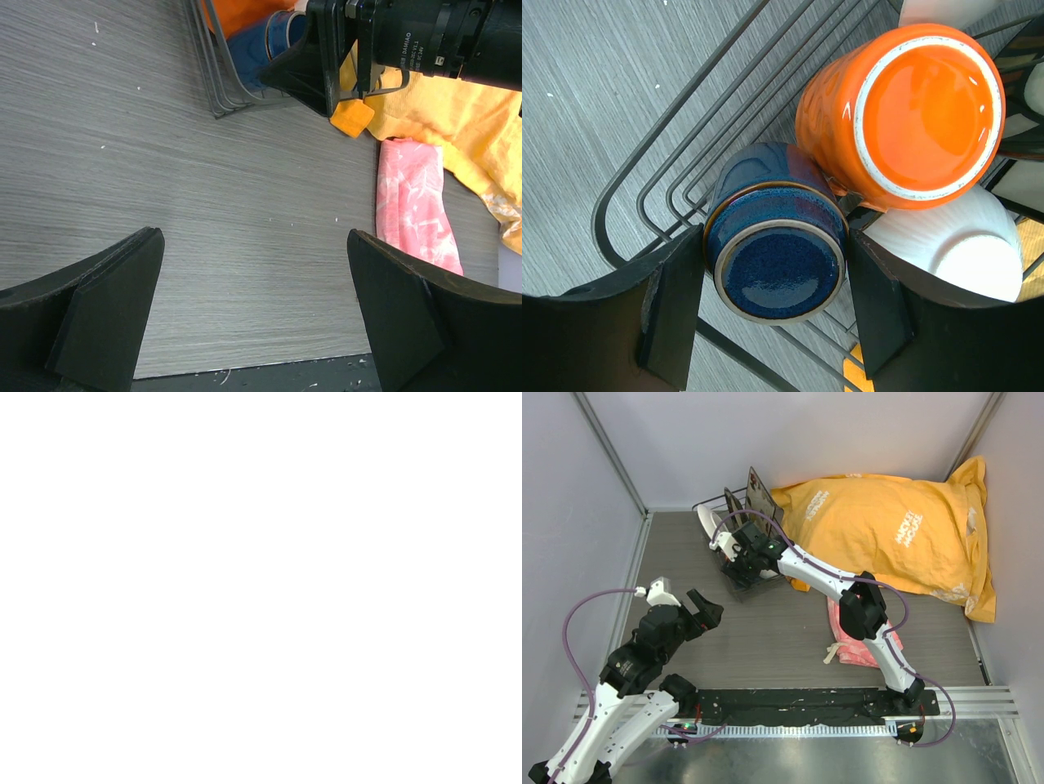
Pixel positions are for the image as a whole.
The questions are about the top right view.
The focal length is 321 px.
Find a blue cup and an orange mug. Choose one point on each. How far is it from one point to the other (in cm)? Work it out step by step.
Blue cup: at (779, 265), depth ≈ 12.1 cm
Orange mug: at (905, 107), depth ≈ 13.5 cm
Gap across the image ≈ 8.3 cm
Depth gap = 13.5 - 12.1 = 1.4 cm
Distance = sqrt(gap across the image^2 + depth gap^2) = sqrt(8.3^2 + 1.4^2) = 8.4 cm
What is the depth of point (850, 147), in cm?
13.7
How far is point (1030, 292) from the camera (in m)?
0.256
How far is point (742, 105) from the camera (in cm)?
22.8
